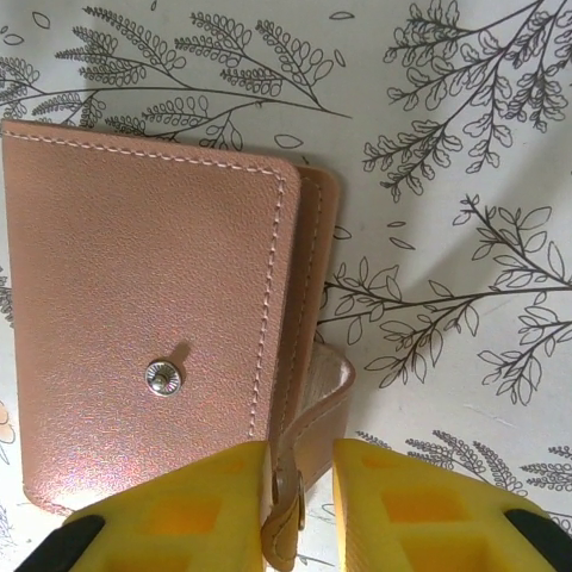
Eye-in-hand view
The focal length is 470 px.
### how much the gripper must go left-right, up-down and front-back for touching the folded card holder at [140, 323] (millimetres)? Say it as you would aloud.
left: thirty-seven millimetres / up: nineteen millimetres / forward: twenty-three millimetres

